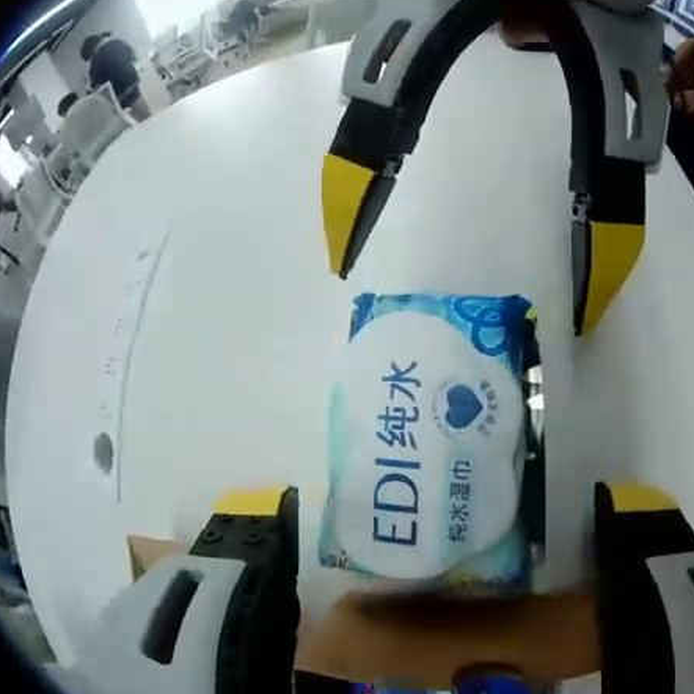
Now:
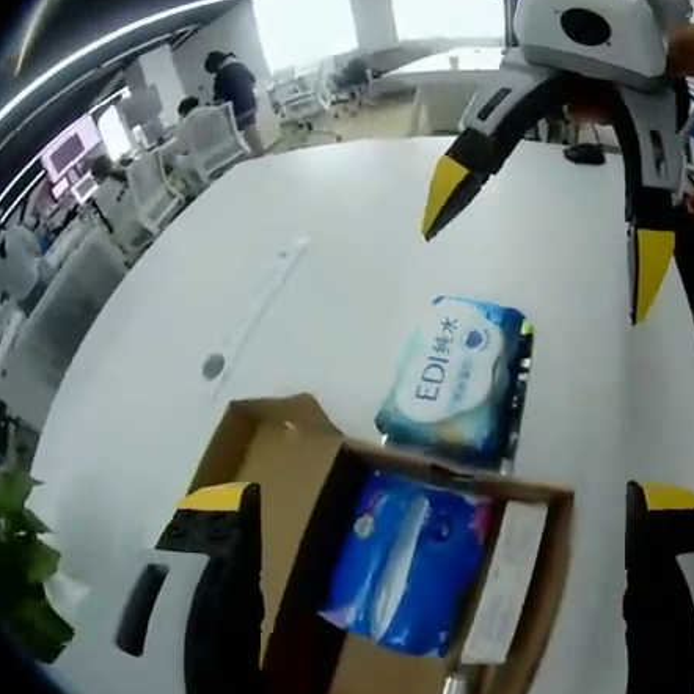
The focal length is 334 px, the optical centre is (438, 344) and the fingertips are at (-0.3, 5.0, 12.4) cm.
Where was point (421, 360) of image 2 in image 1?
[364, 464]
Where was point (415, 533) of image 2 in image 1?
out of view
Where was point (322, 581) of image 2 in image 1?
out of view
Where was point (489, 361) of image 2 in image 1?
[504, 451]
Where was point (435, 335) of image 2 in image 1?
[378, 406]
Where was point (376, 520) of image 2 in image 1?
out of view
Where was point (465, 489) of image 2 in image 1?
[503, 672]
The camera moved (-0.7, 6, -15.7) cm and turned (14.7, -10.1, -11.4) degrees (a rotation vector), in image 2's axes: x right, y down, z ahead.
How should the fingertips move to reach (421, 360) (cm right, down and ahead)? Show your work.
In image 1: (364, 464)
Lens distortion: small
With the camera's turn undone = (364, 464) rotated by (-14.7, 10.1, 11.4) degrees = (385, 553)
Shift in y = 553 - 360 = 193 px
Pixels from centre = 553 - 344 = 209 px
Depth = (focal length * move down - pixels from centre * move ahead) / shift = (334 * 6 - 209 * (-15.7)) / 193 = (2004 - (-3281.3)) / 193 = 5285.3 / 193 = 27.4 cm
Right of the camera = (x - centre x) * depth / focal length = (421 - 438) * 27.4 / 334 = -1.4 cm
Down from the camera = (y - centre y) * depth / focal length = (360 - 344) * 27.4 / 334 = 1.3 cm
From the fingertips = (right, down, depth) - fingertips = (-1.4, 1.3, 27.4) - (-0.3, 5.0, 12.4) = (-1.1, -3.7, 15.0) cm
Between the fingers? no
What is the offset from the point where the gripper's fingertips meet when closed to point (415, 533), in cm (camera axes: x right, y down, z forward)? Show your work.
In image 1: out of view, so can't triangulate
Estimated depth ≈ 19.4 cm
Right of the camera ≈ -1.5 cm
Down from the camera ≈ 12.4 cm
From the fingertips = (right, down, depth) - fingertips = (-1.5, 12.4, 19.4) - (-0.3, 5.0, 12.4) = (-1.2, 7.4, 7.0) cm
Between the fingers? no
